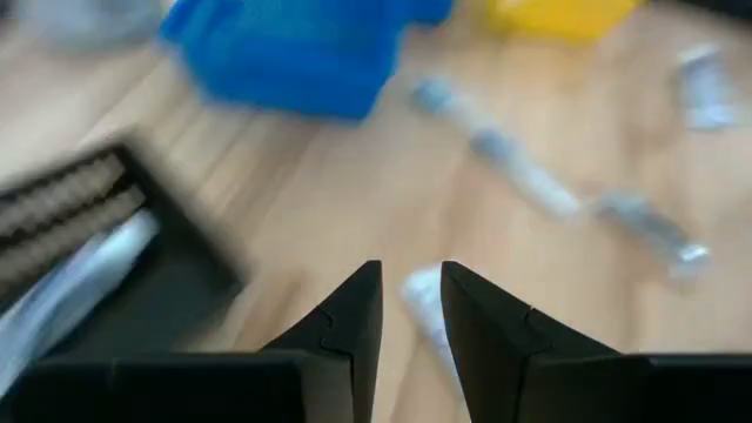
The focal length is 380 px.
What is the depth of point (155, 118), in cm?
27.5
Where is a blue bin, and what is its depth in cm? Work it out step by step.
Position in the image: (290, 54)
Endpoints: (183, 59), (395, 59)
Span in pixels = 395 − 183 = 212 px
Real span ≈ 13.9 cm
Depth = focal length × real span ÷ span in pixels = 380 × 13.9 ÷ 212 = 24.9 cm
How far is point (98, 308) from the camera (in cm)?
20.0
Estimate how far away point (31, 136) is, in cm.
25.2
